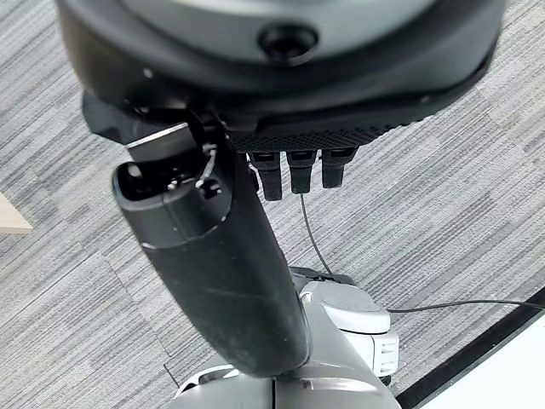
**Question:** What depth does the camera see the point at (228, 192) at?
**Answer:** ~6.3 centimeters

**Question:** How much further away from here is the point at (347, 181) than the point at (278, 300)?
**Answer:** ~40.8 centimeters

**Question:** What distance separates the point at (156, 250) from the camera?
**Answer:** ~6.2 centimeters

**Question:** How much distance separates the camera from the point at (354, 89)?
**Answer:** ~4.8 centimeters

